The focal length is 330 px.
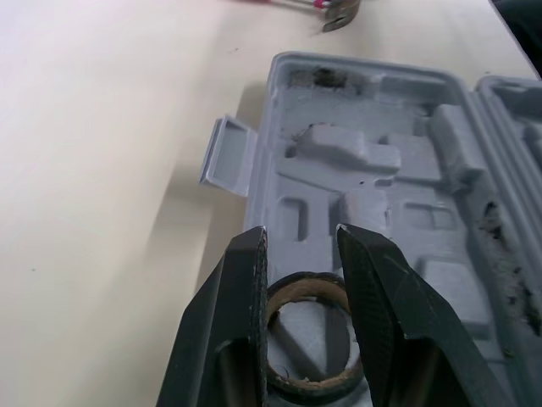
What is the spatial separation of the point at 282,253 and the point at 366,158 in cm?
6.3

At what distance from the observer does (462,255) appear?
0.462 feet

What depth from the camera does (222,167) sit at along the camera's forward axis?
137mm

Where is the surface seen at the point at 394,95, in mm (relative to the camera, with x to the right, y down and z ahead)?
(73, -66, 203)

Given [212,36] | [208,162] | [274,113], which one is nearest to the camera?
[208,162]

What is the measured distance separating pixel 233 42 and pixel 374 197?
16.4cm

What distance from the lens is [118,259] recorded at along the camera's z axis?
5.08 inches

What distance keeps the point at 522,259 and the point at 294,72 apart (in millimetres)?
151

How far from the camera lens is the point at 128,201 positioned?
0.477 feet

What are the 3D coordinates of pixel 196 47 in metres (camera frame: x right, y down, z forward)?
(-0.054, -0.108, 0.230)

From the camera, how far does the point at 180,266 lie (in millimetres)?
129

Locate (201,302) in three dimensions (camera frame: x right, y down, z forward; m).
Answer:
(-0.015, 0.020, 0.067)

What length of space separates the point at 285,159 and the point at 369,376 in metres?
0.107

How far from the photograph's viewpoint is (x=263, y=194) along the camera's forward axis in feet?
0.435

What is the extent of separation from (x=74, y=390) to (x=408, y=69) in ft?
0.740

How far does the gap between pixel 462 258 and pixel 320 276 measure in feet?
0.221

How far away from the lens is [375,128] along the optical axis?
189mm

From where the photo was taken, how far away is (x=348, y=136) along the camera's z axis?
16.2 cm

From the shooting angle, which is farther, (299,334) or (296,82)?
(296,82)

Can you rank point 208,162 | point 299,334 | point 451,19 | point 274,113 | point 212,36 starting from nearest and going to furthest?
point 299,334
point 208,162
point 274,113
point 212,36
point 451,19

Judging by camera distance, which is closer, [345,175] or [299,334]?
[299,334]

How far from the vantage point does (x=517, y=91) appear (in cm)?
20.7

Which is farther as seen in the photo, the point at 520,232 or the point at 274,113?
the point at 274,113
